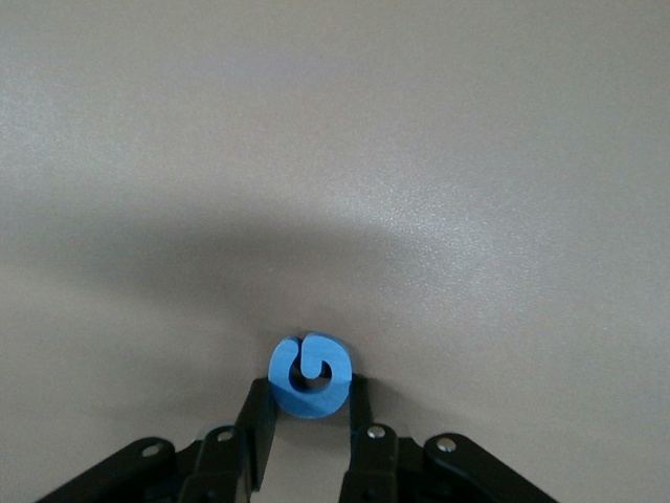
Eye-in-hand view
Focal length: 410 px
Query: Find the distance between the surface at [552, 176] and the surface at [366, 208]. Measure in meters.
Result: 0.072 m
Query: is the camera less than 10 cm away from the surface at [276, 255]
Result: no
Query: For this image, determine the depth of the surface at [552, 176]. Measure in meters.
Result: 0.154 m
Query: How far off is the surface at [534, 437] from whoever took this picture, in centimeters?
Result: 15.6 cm
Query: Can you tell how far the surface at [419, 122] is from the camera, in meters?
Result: 0.154 m
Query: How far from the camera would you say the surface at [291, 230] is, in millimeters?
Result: 154 mm
